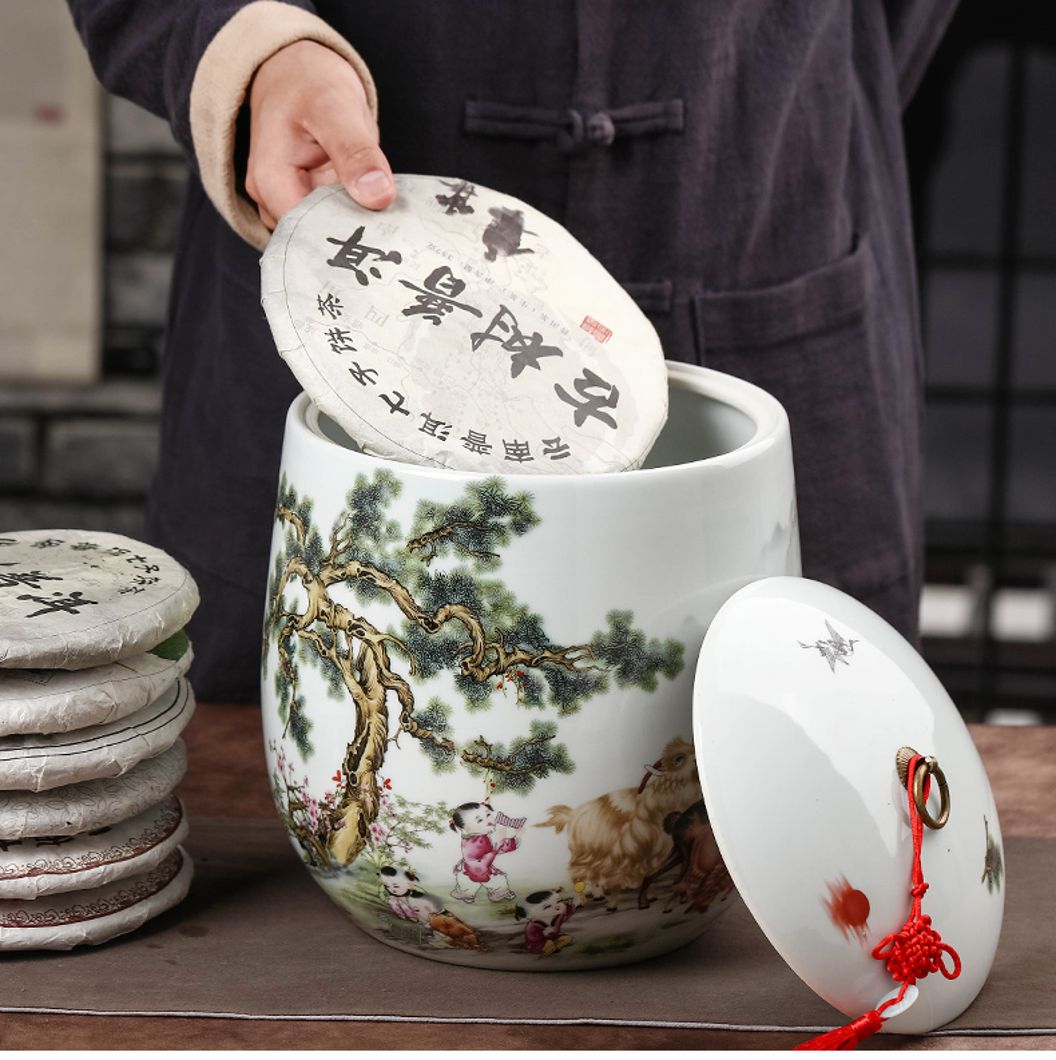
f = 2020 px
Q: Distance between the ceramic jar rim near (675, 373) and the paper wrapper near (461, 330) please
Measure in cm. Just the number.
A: 14
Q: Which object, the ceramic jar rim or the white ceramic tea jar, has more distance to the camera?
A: ceramic jar rim
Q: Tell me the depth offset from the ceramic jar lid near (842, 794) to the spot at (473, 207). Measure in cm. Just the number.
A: 18
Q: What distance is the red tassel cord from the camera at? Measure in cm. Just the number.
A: 85
